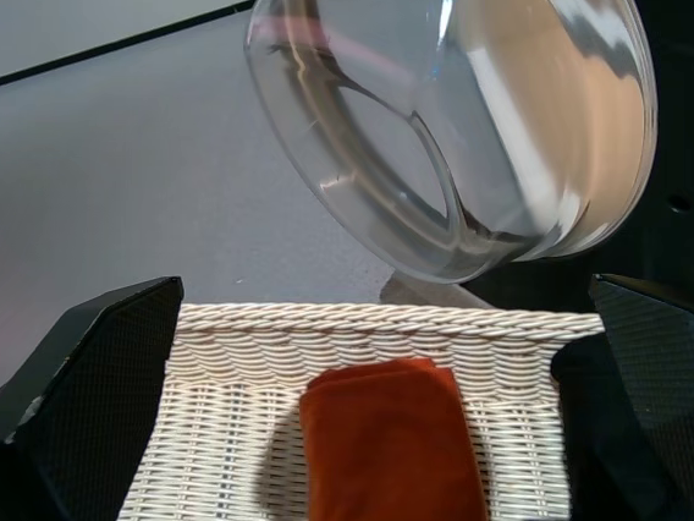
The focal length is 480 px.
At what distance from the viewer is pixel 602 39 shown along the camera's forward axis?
194 mm

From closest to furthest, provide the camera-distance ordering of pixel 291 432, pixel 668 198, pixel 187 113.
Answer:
pixel 668 198, pixel 291 432, pixel 187 113

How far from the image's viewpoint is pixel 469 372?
27.7cm

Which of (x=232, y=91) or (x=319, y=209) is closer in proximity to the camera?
(x=319, y=209)

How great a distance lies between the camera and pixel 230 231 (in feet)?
3.070

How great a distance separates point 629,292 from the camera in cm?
9.2

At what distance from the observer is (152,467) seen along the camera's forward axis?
0.983 feet

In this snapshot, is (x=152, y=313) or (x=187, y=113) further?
(x=187, y=113)

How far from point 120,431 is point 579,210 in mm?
243

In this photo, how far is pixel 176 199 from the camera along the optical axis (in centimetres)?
105.2

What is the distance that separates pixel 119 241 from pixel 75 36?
3.720 ft

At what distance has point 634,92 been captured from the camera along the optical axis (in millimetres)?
198

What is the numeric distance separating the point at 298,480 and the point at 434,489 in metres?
0.085

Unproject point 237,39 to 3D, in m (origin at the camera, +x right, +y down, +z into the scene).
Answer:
(-0.345, -0.698, 1.484)

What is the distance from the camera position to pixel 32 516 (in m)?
0.061

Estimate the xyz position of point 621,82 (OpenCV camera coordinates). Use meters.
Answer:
(0.117, -0.076, 0.200)

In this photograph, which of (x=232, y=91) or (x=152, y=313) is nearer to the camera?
(x=152, y=313)

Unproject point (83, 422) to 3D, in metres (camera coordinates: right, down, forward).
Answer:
(-0.039, 0.024, 0.071)

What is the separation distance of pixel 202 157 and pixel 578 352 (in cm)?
103.2

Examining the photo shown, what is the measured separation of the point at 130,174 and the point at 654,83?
1.191 m

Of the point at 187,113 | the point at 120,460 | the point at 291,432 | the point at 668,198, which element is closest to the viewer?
the point at 120,460

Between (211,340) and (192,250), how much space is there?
680mm

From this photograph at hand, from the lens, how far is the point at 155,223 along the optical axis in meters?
1.020
